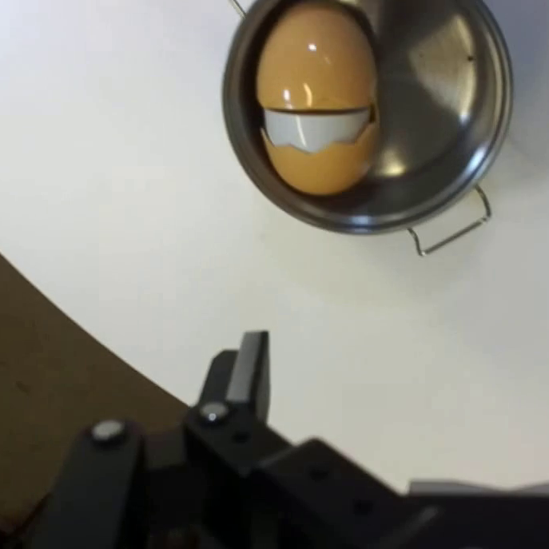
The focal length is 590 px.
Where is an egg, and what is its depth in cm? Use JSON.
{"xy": [318, 65], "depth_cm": 19.8}
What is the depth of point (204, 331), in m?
0.338
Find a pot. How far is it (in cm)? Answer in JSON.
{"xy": [435, 37], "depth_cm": 22.0}
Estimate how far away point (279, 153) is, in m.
0.216
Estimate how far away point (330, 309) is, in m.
0.316
